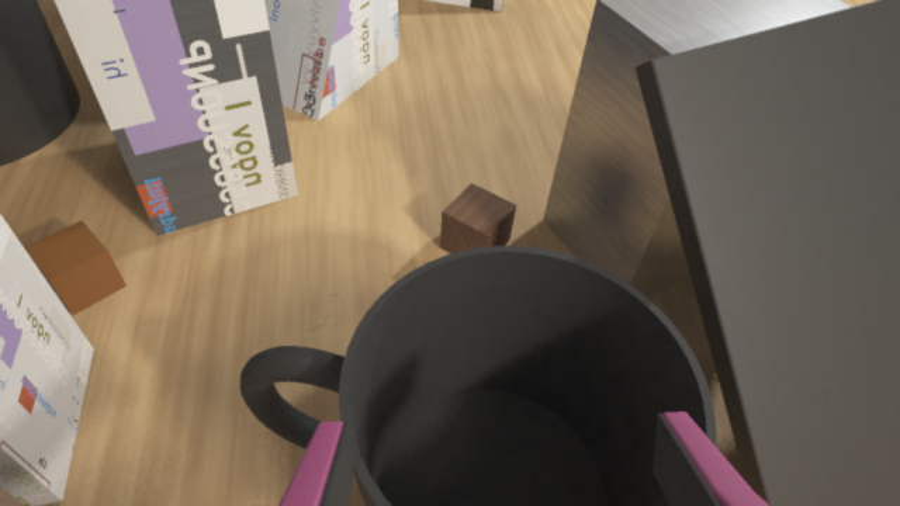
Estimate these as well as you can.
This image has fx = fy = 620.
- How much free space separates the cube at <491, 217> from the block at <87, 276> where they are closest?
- About 5.5 in
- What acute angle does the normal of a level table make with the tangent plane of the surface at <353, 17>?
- About 0 degrees
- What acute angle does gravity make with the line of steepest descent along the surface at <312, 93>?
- About 25 degrees
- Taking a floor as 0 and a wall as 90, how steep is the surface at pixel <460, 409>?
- About 0 degrees
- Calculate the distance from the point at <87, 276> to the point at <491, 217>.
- About 6.7 in
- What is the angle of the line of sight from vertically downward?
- About 42 degrees
